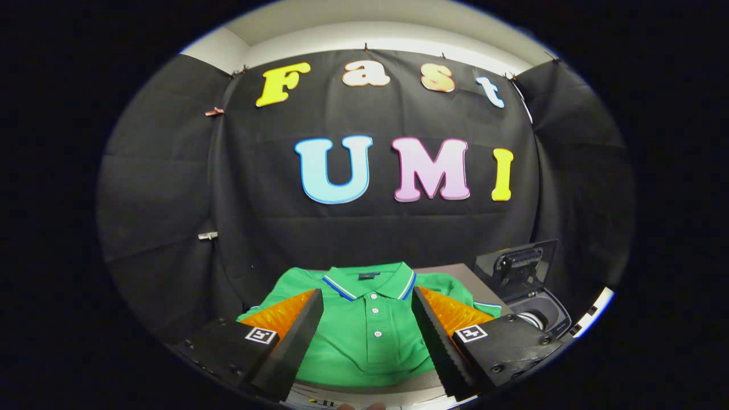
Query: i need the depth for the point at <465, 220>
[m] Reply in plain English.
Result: The point at <465, 220> is at a depth of 0.800 m.
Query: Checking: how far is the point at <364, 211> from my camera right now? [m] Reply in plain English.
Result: From the viewpoint of this photo, the point at <364, 211> is 0.786 m away.
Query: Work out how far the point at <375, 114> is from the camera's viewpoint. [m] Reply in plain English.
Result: The distance from the camera to the point at <375, 114> is 0.719 m.
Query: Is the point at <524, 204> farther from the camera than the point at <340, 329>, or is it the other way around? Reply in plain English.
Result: Of the pair the point at <524, 204> and the point at <340, 329>, the one farther out is the point at <524, 204>.
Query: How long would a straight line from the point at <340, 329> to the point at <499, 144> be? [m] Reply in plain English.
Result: Between the point at <340, 329> and the point at <499, 144>, the distance is 1.084 m.
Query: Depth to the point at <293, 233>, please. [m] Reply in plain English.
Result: The point at <293, 233> has a depth from the camera of 0.791 m.
